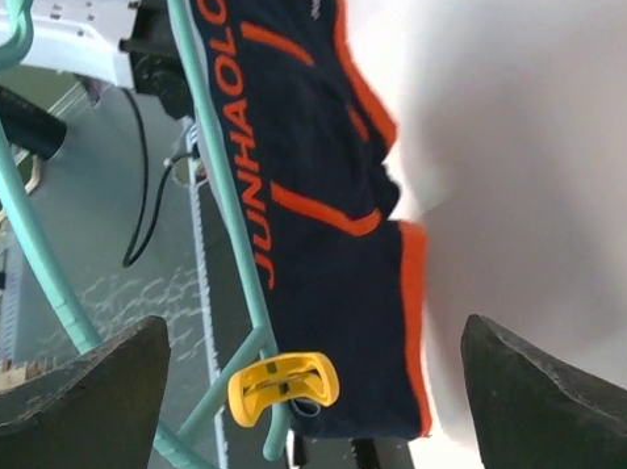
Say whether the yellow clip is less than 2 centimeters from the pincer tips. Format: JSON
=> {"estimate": false}
